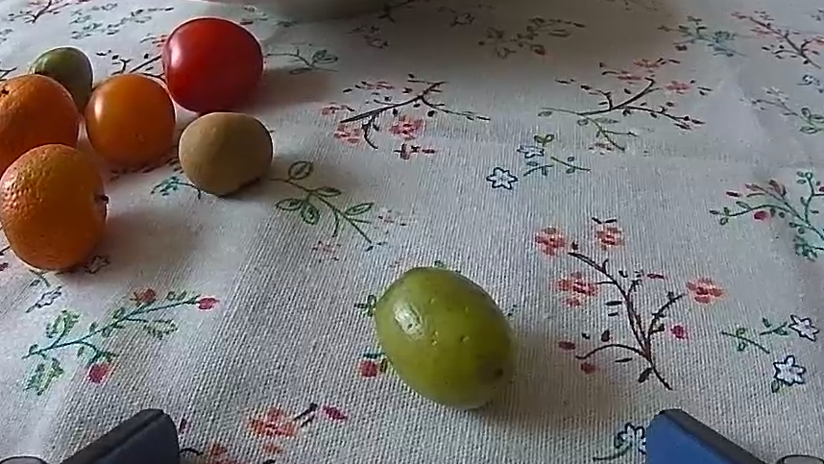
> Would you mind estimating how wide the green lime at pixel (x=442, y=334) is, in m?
0.034
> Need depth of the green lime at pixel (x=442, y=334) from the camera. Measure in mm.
145
